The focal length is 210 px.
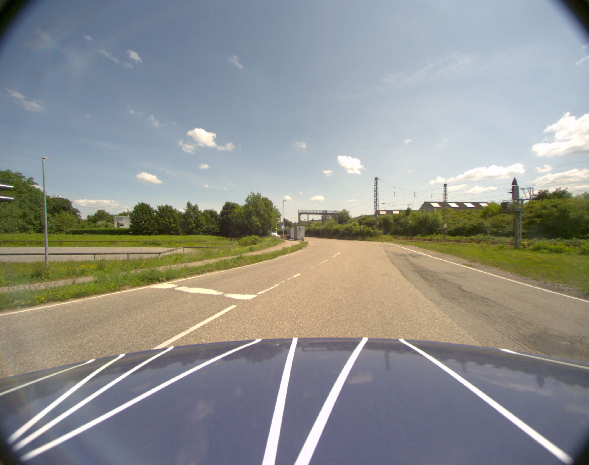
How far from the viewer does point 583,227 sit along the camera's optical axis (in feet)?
89.0

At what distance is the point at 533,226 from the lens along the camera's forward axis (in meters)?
31.1

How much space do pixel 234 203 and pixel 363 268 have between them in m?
58.2

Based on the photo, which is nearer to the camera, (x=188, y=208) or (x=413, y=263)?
(x=413, y=263)

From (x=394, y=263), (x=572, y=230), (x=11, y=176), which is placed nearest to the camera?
(x=394, y=263)

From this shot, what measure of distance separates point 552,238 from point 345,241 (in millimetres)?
28529

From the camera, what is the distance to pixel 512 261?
11326 millimetres

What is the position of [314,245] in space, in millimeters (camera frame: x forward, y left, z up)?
(27276, -2484, -1349)

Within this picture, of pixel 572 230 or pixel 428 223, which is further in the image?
pixel 428 223

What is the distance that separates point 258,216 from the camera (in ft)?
137

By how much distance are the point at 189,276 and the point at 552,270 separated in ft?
49.7

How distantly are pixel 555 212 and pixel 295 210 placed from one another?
2388 inches

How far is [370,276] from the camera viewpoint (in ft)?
25.9

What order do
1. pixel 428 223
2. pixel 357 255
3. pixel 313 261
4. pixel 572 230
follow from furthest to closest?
1. pixel 428 223
2. pixel 572 230
3. pixel 357 255
4. pixel 313 261

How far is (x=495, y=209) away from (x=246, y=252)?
159 ft

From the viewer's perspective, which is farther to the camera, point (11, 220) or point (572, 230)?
point (11, 220)

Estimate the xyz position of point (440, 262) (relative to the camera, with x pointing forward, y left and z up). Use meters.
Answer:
(11.21, -7.88, -1.52)

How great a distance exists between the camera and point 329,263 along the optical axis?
11.5 metres

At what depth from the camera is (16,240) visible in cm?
3046

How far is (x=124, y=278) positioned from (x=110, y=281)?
0.34 metres

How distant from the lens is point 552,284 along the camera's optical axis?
21.9 ft

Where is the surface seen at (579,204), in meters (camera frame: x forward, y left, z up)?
(29.15, -39.97, 4.22)

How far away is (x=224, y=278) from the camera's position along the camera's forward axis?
824 centimetres
